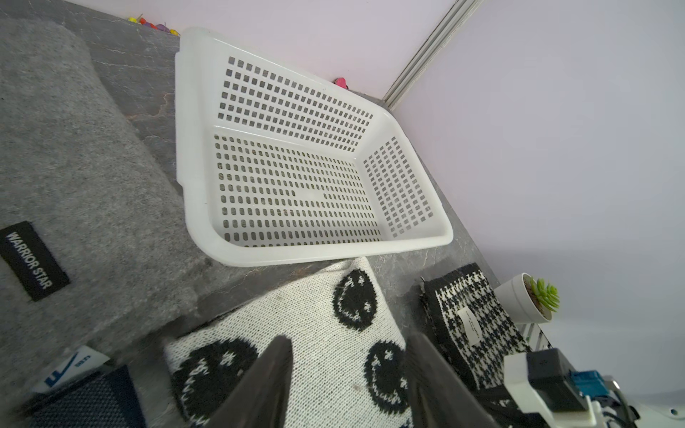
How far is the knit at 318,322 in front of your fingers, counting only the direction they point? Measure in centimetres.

Around 13.6 centimetres to go.

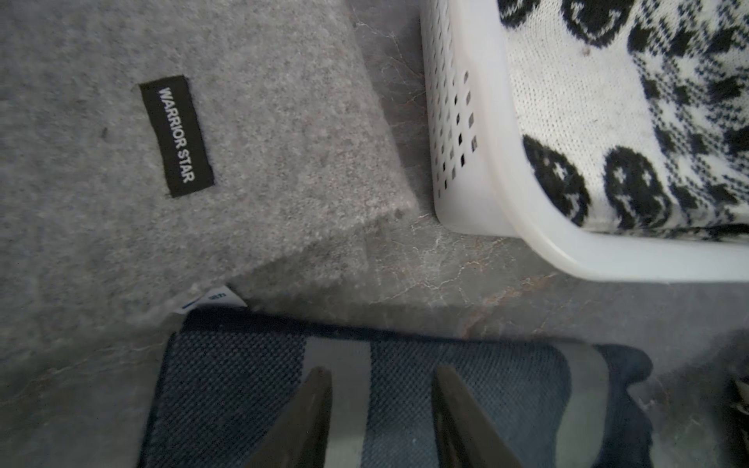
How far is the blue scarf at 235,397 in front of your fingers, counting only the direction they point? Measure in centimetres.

Around 0.8 centimetres to go.

